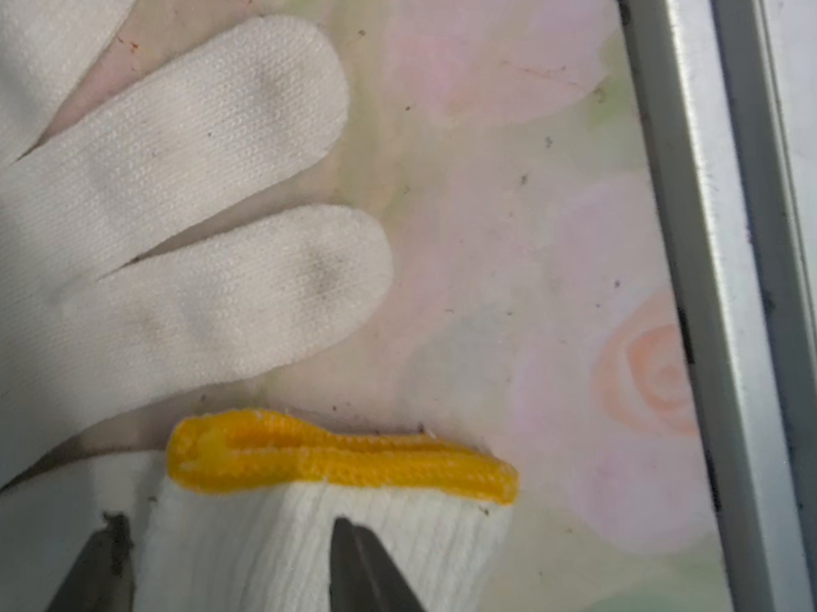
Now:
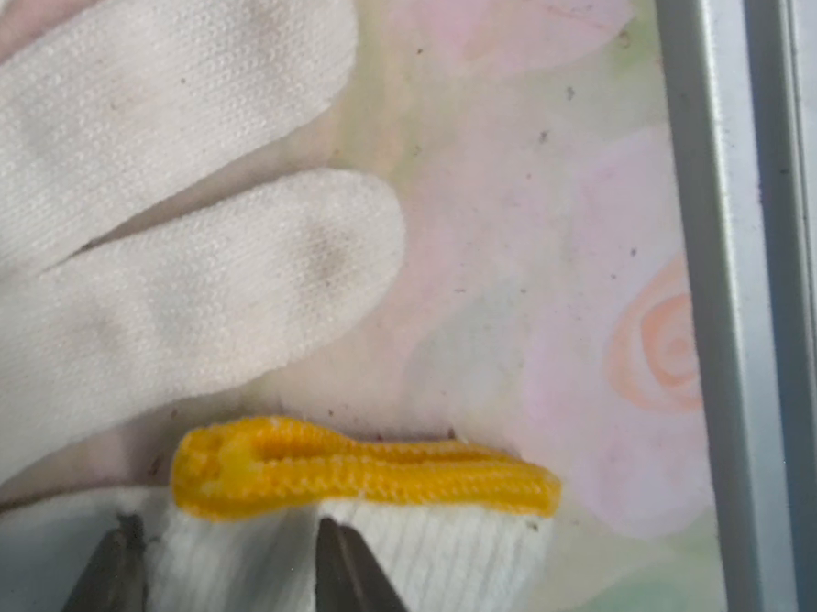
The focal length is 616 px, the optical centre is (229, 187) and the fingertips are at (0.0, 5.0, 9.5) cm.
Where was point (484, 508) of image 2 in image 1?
[443, 492]
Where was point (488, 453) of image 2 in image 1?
[454, 447]
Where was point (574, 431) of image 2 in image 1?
[563, 445]
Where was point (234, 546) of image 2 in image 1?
[216, 516]
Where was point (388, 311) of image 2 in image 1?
[383, 323]
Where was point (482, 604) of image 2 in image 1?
[445, 577]
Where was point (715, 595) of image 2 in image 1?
out of view
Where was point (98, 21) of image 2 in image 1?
[144, 91]
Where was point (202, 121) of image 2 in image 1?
[222, 165]
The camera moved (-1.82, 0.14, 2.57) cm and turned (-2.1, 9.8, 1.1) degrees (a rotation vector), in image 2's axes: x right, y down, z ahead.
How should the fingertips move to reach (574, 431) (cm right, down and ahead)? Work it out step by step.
Same point in image 1: (563, 445)
Lens distortion: small
With the camera's turn undone = (563, 445) rotated by (2.1, -9.8, -1.1) degrees = (438, 396)
Disparity in x = 438 − 574 = -136 px
Pixels from centre = 438 − 229 = 209 px
Depth = (focal length × move right − pixels from centre × move ahead) / disparity = (616 × (-1.82) − 209 × 2.57) / (-136) = (-1121.12 − 537.13) / (-136) = -1658.25 / (-136) = 12.2 cm
Right of the camera ≈ 6.8 cm
Down from the camera ≈ 4.5 cm
Offset = (right, down, depth) − fingertips = (6.8, 4.5, 12.2) − (0.0, 5.0, 9.5) = (6.8, -0.5, 2.7) cm
If I closed now, would that point be between the fingertips? no
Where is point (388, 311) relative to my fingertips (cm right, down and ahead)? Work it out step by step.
Same point in image 1: (383, 323)
Lens distortion: small
With the camera's turn undone = (383, 323) rotated by (2.1, -9.8, -1.1) degrees = (276, 294)
Disparity in x = 276 − 388 = -112 px
Pixels from centre = 276 − 229 = 47 px
Depth = (focal length × move right − pixels from centre × move ahead) / disparity = (616 × (-1.82) − 47 × 2.57) / (-112) = (-1121.12 − 120.79) / (-112) = -1241.91 / (-112) = 11.1 cm
Right of the camera = (x − centre x) × depth / focal length = (388 − 229) × 11.1 / 616 = 2.9 cm
Down from the camera = (y − centre y) × depth / focal length = (311 − 187) × 11.1 / 616 = 2.2 cm
Offset = (right, down, depth) − fingertips = (2.9, 2.2, 11.1) − (0.0, 5.0, 9.5) = (2.9, -2.8, 1.6) cm
If I closed now, would that point be between the fingertips? no
